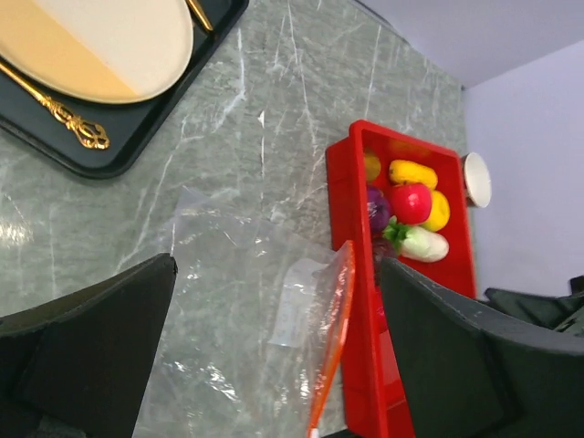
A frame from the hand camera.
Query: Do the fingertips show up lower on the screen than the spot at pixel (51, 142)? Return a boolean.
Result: true
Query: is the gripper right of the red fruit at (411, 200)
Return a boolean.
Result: false
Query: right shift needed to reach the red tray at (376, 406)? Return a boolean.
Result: true
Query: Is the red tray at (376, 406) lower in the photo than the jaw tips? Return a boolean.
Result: true
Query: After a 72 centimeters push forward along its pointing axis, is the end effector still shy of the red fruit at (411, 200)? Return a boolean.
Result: false
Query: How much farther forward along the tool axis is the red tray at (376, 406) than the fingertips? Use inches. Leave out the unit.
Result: 0.8
